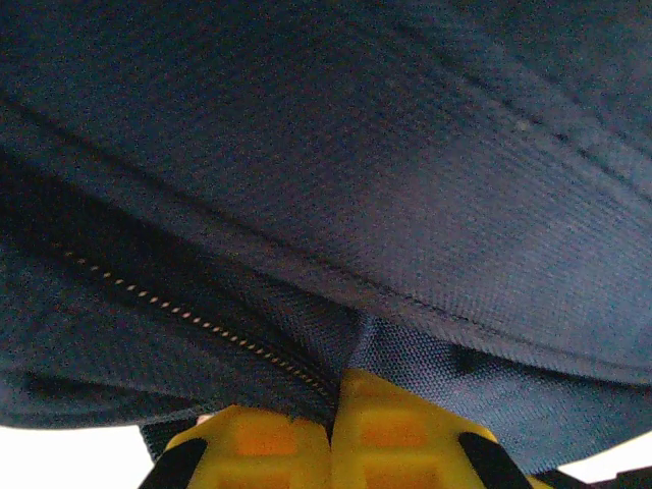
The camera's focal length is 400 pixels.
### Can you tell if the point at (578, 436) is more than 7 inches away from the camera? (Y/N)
N

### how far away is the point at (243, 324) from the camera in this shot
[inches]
2.7 inches

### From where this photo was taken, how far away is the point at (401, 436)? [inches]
2.8 inches

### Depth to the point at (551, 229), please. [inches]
2.6 inches

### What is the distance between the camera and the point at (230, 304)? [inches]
2.7 inches

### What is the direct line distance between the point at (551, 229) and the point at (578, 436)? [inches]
2.9 inches

